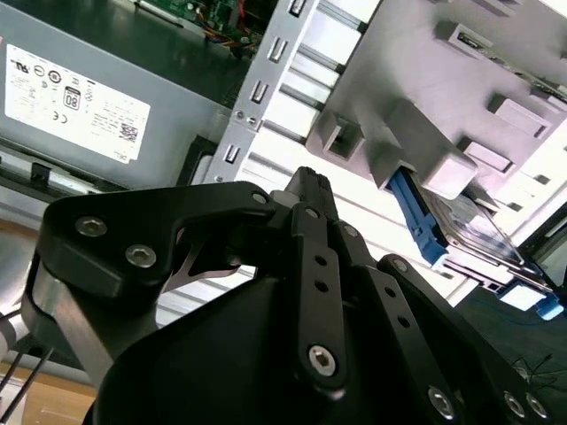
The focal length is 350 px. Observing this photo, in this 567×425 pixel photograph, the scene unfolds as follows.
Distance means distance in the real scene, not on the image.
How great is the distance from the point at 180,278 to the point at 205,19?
271 mm

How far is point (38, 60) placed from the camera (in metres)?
0.19

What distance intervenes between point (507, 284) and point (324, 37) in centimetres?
25.6

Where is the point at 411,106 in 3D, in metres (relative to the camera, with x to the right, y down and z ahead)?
(0.120, -0.097, 0.324)

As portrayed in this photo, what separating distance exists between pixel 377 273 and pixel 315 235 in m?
0.02

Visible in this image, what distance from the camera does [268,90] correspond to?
175 mm

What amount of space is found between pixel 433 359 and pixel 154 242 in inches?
2.63

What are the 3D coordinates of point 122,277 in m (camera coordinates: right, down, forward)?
(-0.031, 0.013, 0.068)

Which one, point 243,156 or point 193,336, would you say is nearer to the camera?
point 193,336

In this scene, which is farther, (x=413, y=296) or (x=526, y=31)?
(x=526, y=31)

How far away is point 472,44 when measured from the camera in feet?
0.96

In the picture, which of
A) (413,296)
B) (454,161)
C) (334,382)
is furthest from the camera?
(454,161)

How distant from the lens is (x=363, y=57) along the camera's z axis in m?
0.32

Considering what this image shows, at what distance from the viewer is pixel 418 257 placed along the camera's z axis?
0.45 metres

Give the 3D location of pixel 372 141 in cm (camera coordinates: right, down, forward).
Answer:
(9.3, -7.1, 36.1)

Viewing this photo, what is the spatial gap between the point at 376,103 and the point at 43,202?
28.8cm

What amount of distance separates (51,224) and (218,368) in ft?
0.15

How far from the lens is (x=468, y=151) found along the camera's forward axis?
1.147 feet

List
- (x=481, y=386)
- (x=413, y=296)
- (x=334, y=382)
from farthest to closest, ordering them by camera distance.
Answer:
(x=413, y=296)
(x=481, y=386)
(x=334, y=382)

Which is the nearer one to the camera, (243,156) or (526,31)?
(243,156)

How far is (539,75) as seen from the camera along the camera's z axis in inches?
12.57

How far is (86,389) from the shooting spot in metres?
0.84

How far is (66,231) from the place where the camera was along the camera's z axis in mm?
71
